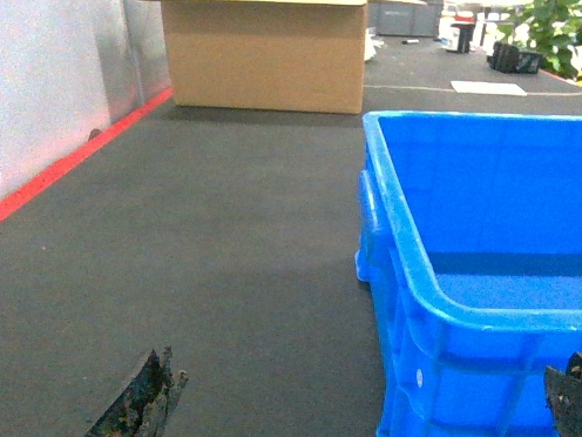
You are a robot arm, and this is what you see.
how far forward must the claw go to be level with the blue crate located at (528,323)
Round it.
8cm.
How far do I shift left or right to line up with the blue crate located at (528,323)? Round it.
Right: 8cm.
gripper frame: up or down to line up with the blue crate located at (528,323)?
Down.
